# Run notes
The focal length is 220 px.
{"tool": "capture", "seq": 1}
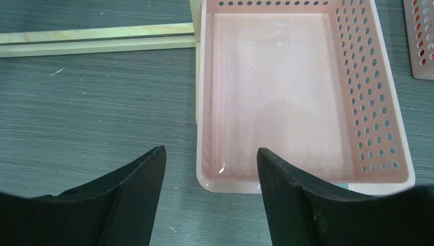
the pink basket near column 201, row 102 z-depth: 232mm
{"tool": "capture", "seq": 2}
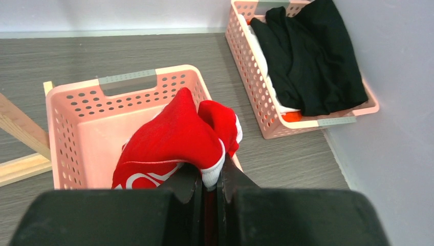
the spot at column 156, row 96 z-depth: 373mm
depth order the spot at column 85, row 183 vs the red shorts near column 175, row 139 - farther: the spot at column 85, row 183
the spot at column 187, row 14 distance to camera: 487mm
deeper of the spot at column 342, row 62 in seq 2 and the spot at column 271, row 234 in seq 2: the spot at column 342, row 62 in seq 2
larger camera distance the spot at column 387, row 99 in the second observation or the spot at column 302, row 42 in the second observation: the spot at column 302, row 42 in the second observation
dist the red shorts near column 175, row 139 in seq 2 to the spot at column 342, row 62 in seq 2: 420mm
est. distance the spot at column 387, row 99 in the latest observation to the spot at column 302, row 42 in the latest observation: 189mm
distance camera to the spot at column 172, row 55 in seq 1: 348mm
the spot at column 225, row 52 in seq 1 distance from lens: 344mm
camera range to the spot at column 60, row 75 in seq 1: 342mm
